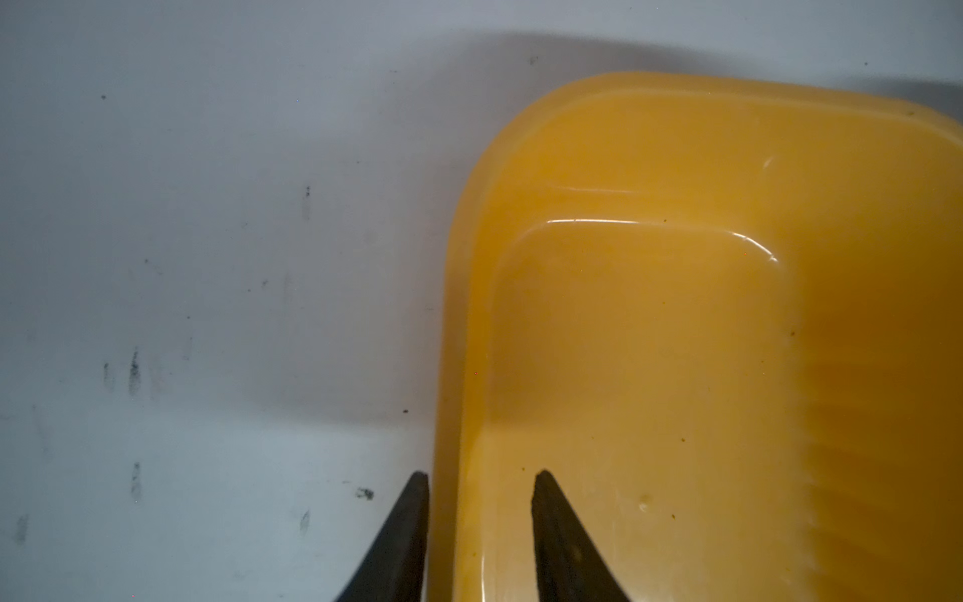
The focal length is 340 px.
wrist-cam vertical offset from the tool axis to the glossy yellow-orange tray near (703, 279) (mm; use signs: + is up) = 29
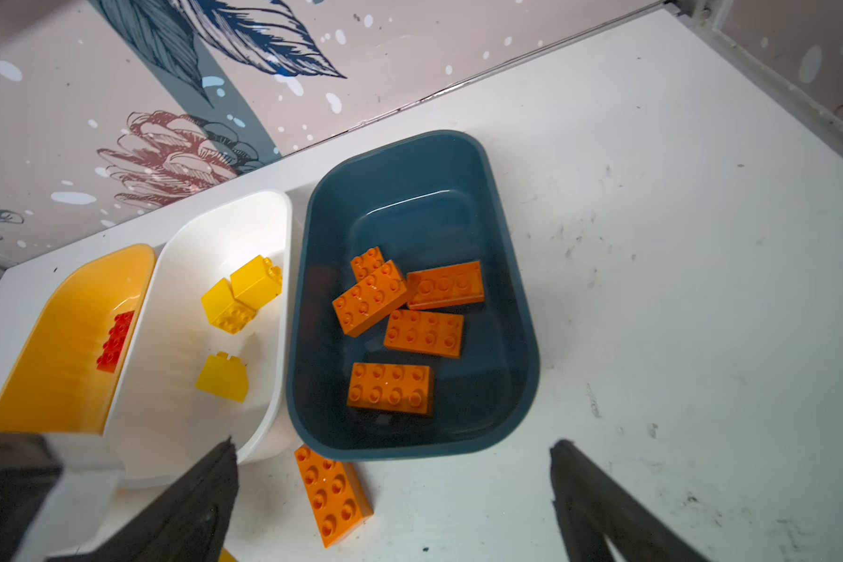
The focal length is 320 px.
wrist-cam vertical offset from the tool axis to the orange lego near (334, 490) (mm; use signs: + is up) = -134
